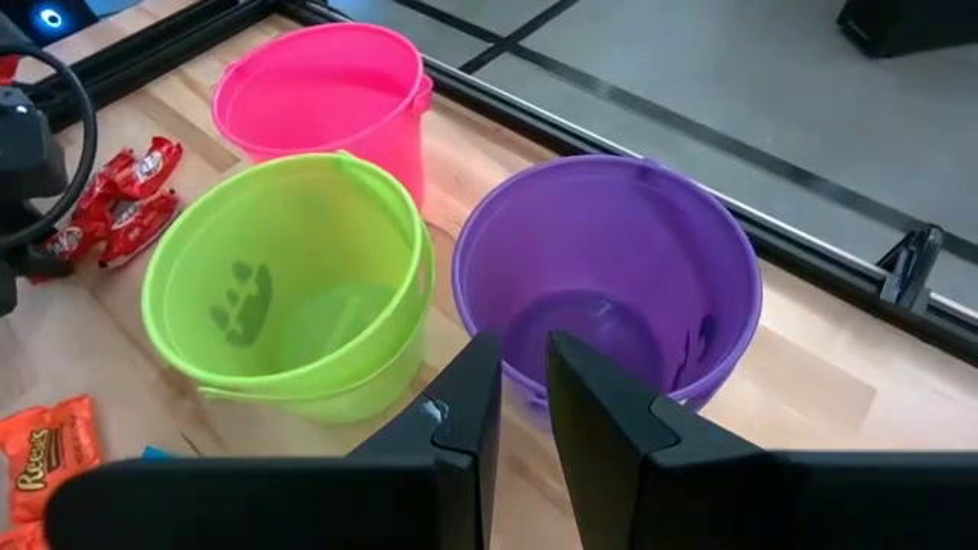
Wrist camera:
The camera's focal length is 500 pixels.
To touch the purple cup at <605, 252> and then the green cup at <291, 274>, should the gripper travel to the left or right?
left
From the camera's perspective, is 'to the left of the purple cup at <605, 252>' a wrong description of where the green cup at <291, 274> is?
no
